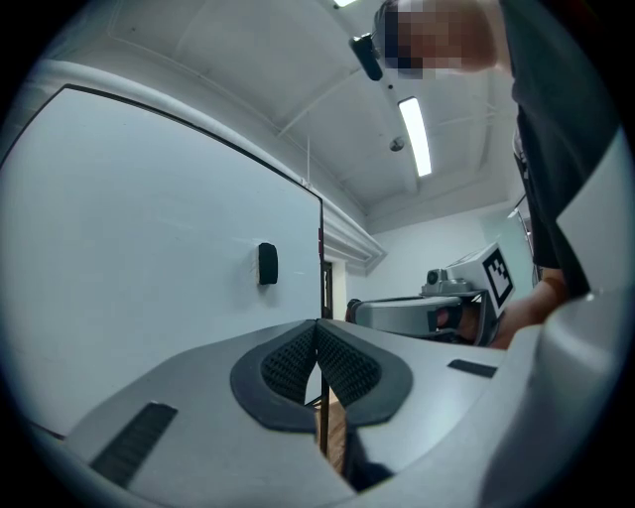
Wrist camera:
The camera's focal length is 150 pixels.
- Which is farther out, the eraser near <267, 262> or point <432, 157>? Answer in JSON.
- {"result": "point <432, 157>"}
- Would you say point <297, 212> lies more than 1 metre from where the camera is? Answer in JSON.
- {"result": false}
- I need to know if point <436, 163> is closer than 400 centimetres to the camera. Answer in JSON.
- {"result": true}
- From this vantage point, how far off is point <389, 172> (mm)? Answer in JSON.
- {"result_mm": 2518}
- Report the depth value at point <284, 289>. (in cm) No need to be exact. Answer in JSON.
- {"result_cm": 48}
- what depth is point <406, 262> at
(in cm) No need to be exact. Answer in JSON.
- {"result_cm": 272}
